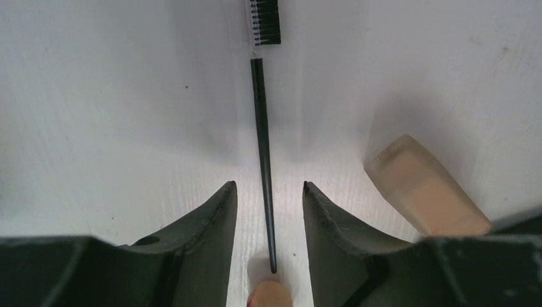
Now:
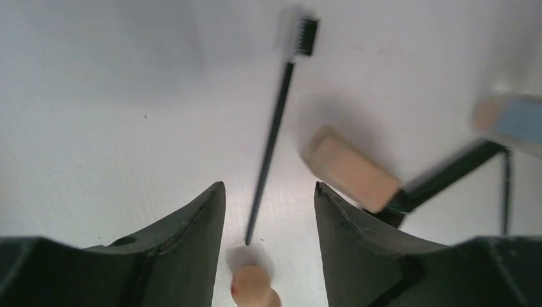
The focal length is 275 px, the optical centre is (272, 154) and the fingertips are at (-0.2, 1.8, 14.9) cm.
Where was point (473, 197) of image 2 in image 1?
out of view
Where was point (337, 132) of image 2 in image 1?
[419, 146]
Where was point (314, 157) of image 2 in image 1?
[385, 175]
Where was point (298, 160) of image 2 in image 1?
[363, 173]
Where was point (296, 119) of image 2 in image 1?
[369, 122]
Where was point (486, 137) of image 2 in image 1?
out of view
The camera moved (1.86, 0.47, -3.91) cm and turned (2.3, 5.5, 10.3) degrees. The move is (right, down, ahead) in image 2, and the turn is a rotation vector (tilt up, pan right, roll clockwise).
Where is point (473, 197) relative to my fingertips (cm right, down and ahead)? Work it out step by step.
In image 1: out of view, so can't triangulate
Depth by eye: about 26.4 cm
Right of the camera: about 19.5 cm
Down from the camera: about 4.2 cm
From the fingertips = (right, down, depth) - fingertips = (19.5, 4.2, 26.4) - (-0.2, 1.8, 14.9) = (19.7, 2.4, 11.5) cm
Is that point where the fingertips would close? no
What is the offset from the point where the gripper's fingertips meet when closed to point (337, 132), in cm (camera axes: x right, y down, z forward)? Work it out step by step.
In image 1: (419, 146)
Lens distortion: small
Without the rotation = (419, 146) rotated by (-2.3, -5.5, -10.3) degrees = (384, 134)
Disparity in x = 384 - 337 = 47 px
Pixels from centre = 384 - 272 = 112 px
Depth = (focal length * move right - pixels from centre * move ahead) / disparity = (275 * 1.86 - 112 * (-3.91)) / 47 = (511.5 - (-437.92)) / 47 = 949.42 / 47 = 20.2 cm
Right of the camera = (x - centre x) * depth / focal length = (337 - 272) * 20.2 / 275 = 4.8 cm
Down from the camera = (y - centre y) * depth / focal length = (132 - 154) * 20.2 / 275 = -1.6 cm
From the fingertips = (right, down, depth) - fingertips = (4.8, -1.6, 20.2) - (-0.2, 1.8, 14.9) = (5.0, -3.4, 5.3) cm
Is that point where the fingertips would close? no
